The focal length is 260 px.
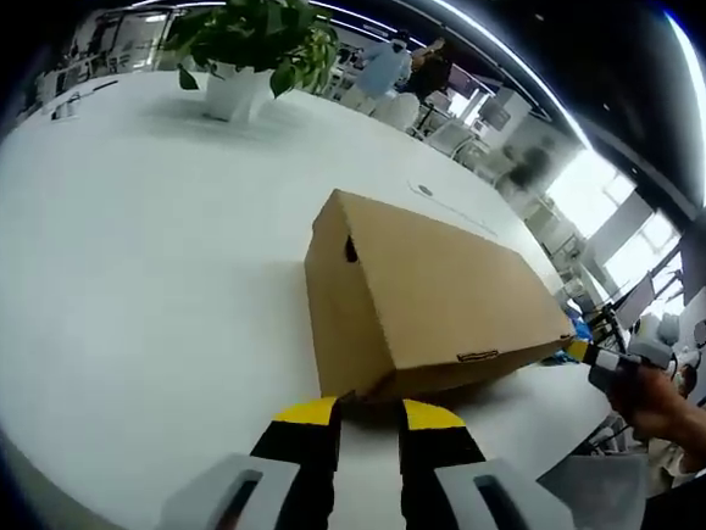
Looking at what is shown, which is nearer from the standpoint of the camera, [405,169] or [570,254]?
[405,169]

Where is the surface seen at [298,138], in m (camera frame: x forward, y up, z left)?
(0.486, 0.267, 0.118)

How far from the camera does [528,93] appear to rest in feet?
11.389

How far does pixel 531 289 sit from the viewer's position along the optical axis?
228 millimetres

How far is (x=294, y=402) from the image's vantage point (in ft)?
0.550

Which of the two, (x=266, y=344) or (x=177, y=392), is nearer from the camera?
(x=177, y=392)

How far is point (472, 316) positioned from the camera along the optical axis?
15.5cm

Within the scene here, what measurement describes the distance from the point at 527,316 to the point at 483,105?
373.4cm

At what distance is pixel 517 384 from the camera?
275 mm

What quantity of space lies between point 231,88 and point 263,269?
0.399 metres

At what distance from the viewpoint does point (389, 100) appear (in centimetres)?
244.0

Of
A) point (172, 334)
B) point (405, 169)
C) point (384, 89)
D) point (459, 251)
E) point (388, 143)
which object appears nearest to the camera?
point (172, 334)

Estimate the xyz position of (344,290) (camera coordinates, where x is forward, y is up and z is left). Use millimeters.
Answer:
(166, -17, 6)

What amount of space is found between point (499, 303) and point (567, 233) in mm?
4913

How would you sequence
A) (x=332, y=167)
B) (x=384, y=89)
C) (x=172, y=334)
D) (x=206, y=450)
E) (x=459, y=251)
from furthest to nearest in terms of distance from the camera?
(x=384, y=89)
(x=332, y=167)
(x=459, y=251)
(x=172, y=334)
(x=206, y=450)

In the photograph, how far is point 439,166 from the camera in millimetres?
836

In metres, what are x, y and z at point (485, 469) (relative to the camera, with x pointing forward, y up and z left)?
(0.048, -0.058, -0.037)

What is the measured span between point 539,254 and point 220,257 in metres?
0.986

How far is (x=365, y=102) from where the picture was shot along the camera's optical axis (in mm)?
2345

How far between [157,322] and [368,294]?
6.65 inches

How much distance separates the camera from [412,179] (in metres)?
0.593

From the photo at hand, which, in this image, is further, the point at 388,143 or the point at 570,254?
the point at 570,254

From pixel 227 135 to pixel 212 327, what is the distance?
375 millimetres
